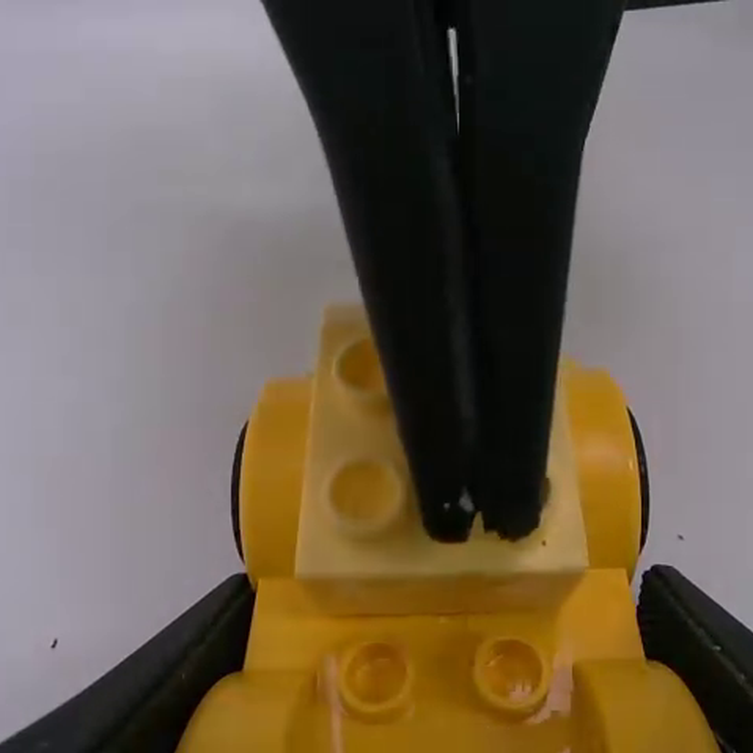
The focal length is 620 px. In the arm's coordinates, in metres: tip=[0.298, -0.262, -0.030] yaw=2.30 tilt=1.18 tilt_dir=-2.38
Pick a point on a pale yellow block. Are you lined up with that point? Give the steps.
Pale yellow block: pixel (431, 591)
Where the gripper would land if lowered vertically: (450, 605)
Error right in the picture: about 0.000 m
Error up in the picture: about -0.009 m (measured parallel to the ground, though from here the point appears above the landing spot)
Picture right, in the arm's axes = (cos(yaw), sin(yaw)) = (cos(2.30), sin(2.30)) = (-0.666, 0.746)
Picture up, in the arm's axes = (-sin(yaw), cos(yaw)) = (-0.746, -0.666)
Move = error right * picture right + error up * picture up = 0.000 * (-0.666, 0.746) + (-0.009) * (-0.746, -0.666) = (0.007, 0.006) m
Target = tip + move = (0.298, -0.262) + (0.007, 0.006) = (0.305, -0.256) m
Distance to move = sqrt(0.007^2 + 0.006^2) = 0.009 m
Lined up (within 0.02 m)? 0.009 < 0.02, so yes
